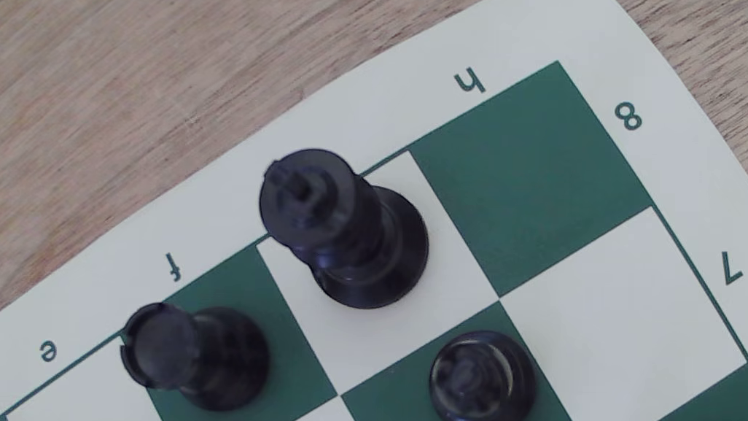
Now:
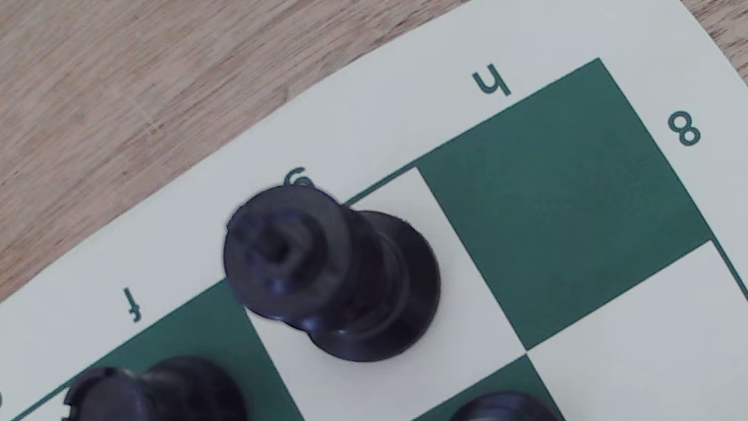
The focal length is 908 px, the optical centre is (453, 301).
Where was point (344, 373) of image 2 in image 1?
[350, 317]
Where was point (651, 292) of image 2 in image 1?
[602, 249]
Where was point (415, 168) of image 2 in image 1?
[407, 152]
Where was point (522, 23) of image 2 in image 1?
[495, 34]
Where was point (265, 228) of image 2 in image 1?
[293, 174]
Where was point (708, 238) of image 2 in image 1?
[649, 205]
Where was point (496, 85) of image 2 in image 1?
[473, 84]
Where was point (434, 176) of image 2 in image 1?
[423, 158]
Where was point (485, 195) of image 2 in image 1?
[464, 173]
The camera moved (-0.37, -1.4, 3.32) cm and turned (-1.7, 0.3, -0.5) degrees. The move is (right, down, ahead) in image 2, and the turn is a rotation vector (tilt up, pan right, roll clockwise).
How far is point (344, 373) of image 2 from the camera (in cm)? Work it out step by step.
Same point in image 1: (350, 317)
Lens distortion: small
Corrected for the turn = (350, 317) rotated by (1.7, -0.3, 0.5) degrees = (345, 289)
Shift in y = 289 - 373 = -84 px
Pixels from centre = 289 - 301 = -12 px
Depth = (focal length * move down - pixels from centre * move ahead) / shift = (908 * (-1.4) - (-12) * 3.32) / (-84) = (-1271.2 - (-39.84)) / (-84) = -1231.36 / (-84) = 14.7 cm
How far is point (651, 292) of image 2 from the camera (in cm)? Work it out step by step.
Same point in image 1: (602, 249)
Lens distortion: small
Corrected for the turn = (602, 249) rotated by (1.7, -0.3, 0.5) degrees = (598, 223)
Shift in y = 223 - 292 = -69 px
Pixels from centre = 223 - 301 = -78 px
Depth = (focal length * move down - pixels from centre * move ahead) / shift = (908 * (-1.4) - (-78) * 3.32) / (-69) = (-1271.2 - (-258.96)) / (-69) = -1012.24 / (-69) = 14.7 cm
